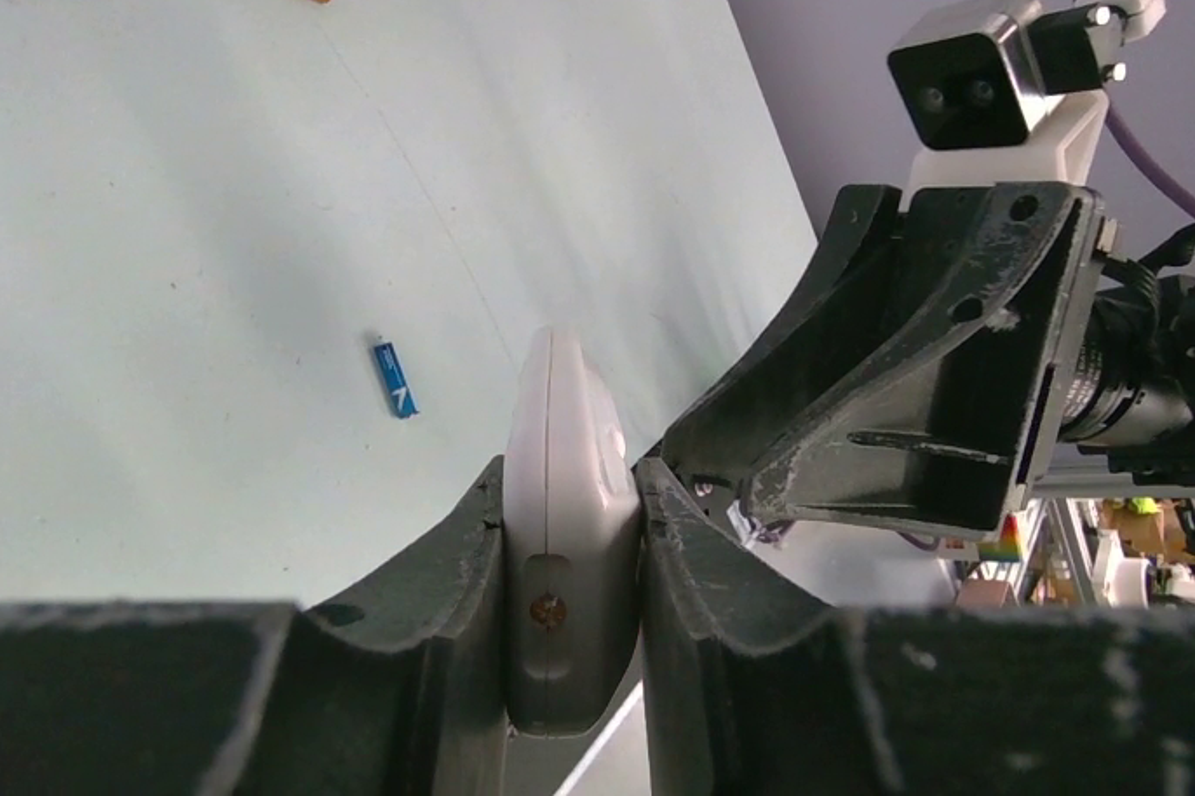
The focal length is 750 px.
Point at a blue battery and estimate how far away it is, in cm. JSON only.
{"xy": [403, 404], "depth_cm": 41.1}
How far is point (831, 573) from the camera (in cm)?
72.0
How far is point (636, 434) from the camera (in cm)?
54.8
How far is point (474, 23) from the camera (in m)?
0.49
